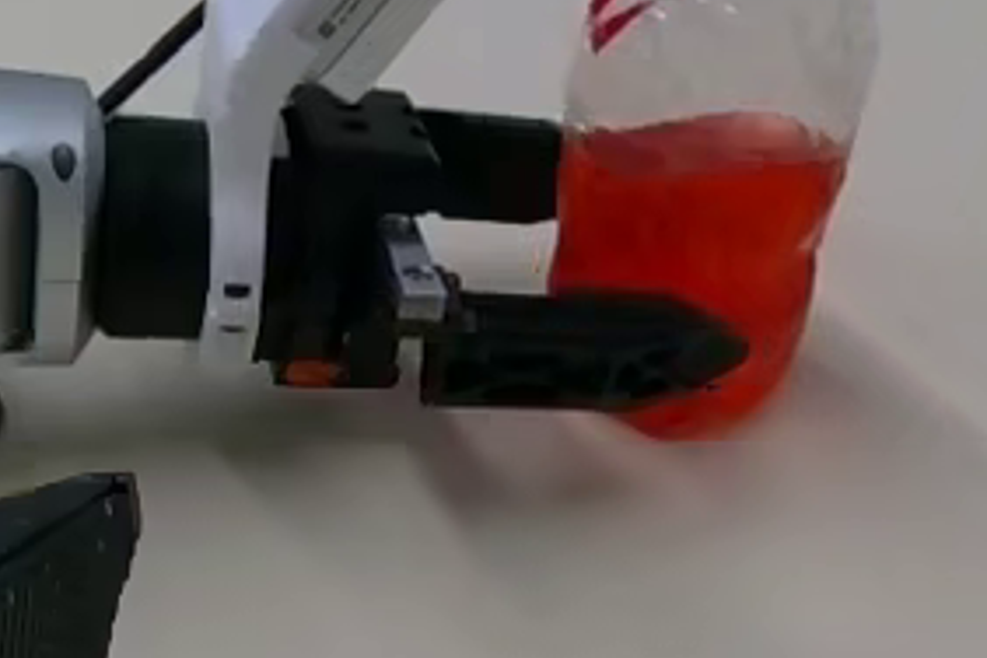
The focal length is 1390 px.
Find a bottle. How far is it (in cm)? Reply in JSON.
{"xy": [729, 54], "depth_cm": 28.6}
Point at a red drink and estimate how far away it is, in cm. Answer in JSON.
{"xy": [705, 211], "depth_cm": 30.6}
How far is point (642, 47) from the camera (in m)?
0.292
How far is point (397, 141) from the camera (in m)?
0.294
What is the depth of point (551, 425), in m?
0.359
